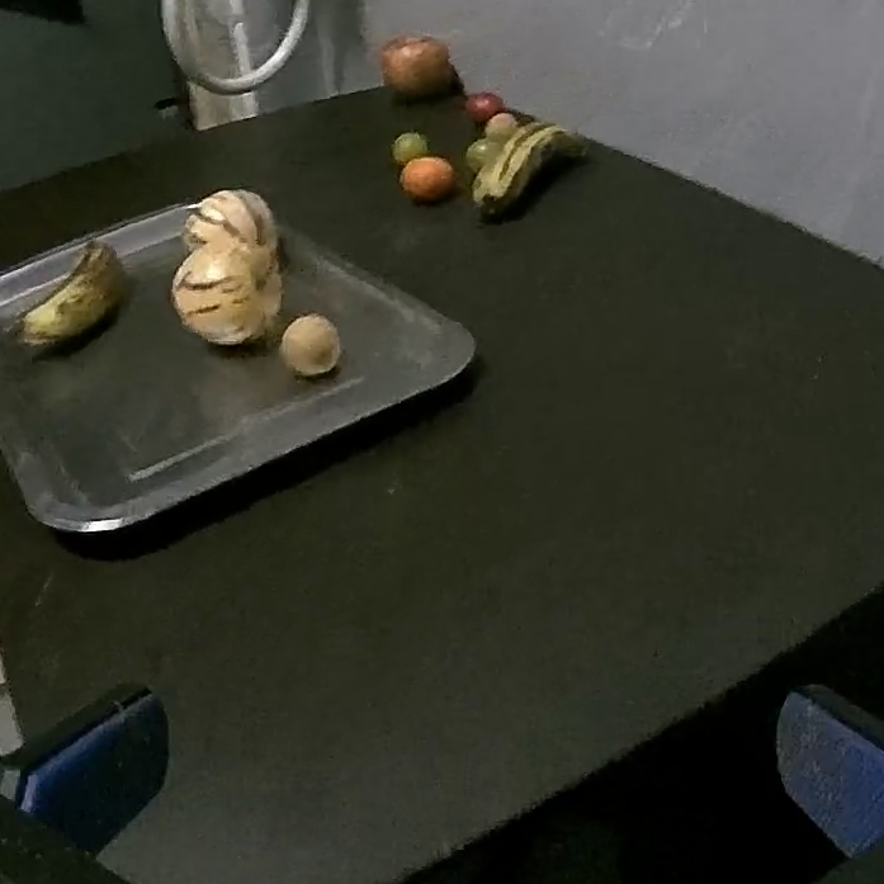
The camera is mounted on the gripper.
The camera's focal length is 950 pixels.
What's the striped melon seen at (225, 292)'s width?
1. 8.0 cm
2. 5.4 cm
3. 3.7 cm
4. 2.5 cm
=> 2
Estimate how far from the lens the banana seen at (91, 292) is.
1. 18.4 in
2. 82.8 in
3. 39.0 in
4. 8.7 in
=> 1
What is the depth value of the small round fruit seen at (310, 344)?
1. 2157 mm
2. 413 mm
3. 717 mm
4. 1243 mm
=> 2
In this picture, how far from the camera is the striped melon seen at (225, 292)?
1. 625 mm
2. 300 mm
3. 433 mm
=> 3
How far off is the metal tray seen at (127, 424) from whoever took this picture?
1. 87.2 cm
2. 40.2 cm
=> 2
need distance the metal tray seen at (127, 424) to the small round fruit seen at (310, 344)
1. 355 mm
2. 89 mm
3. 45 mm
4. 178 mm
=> 2
